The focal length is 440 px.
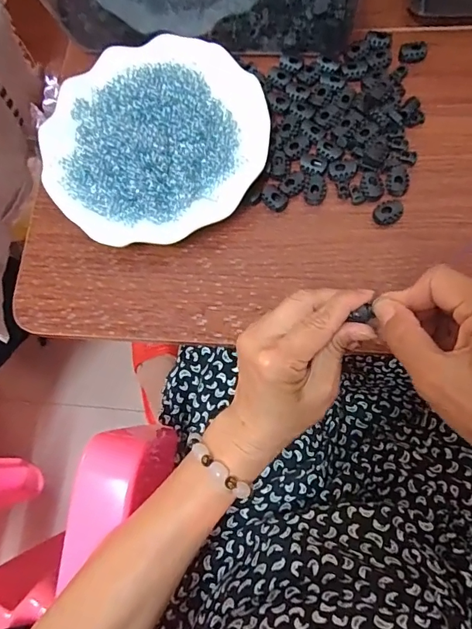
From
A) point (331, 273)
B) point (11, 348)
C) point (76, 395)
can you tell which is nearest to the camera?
point (331, 273)

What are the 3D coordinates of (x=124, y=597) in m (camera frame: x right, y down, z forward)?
(-0.072, 0.182, 0.288)

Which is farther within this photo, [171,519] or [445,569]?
[445,569]

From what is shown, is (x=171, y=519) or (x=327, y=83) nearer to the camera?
(x=171, y=519)

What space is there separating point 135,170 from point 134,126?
0.036 metres

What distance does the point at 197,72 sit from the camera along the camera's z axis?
0.368 meters

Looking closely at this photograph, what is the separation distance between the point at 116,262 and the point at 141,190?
2.46 inches

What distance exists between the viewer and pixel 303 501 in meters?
0.419

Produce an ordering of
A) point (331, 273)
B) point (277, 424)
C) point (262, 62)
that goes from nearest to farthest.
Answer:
point (277, 424), point (331, 273), point (262, 62)

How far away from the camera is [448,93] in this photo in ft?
1.181

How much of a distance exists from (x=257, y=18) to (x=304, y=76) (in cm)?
6.6

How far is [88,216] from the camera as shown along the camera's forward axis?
34.6 cm

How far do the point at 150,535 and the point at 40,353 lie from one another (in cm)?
68.3

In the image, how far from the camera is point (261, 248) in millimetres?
354

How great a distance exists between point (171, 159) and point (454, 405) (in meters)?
0.260

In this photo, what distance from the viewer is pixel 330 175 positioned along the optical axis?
1.142 ft

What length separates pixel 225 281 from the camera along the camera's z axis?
34.8 cm

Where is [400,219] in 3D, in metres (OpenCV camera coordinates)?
(0.128, -0.074, 0.339)

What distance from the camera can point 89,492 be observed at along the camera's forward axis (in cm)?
36.4

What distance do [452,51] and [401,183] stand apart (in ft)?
0.464

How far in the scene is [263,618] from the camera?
0.316m

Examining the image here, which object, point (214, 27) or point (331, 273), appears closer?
point (331, 273)

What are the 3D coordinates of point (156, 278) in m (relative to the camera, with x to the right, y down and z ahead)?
(-0.063, -0.029, 0.352)
